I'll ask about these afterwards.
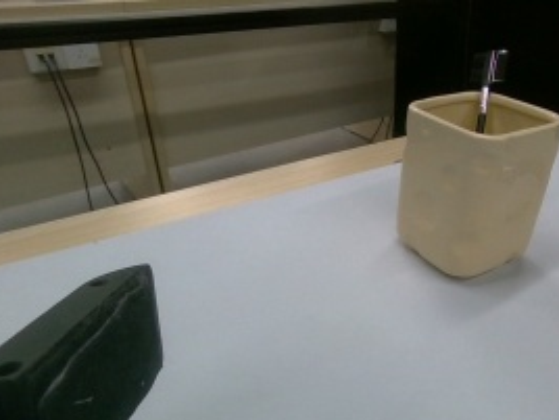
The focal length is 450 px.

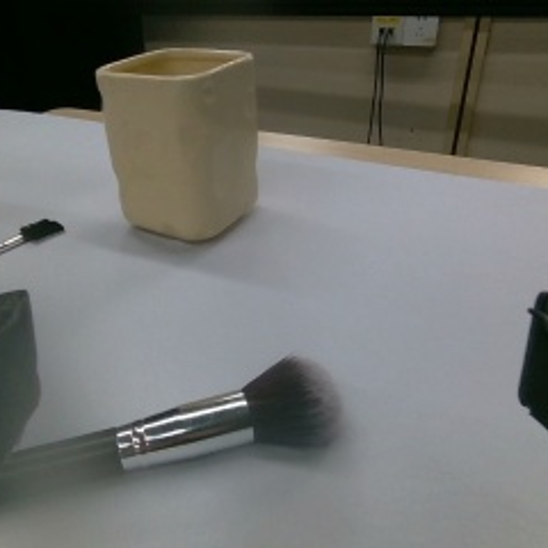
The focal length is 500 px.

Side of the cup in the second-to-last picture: right.
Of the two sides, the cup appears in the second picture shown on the left.
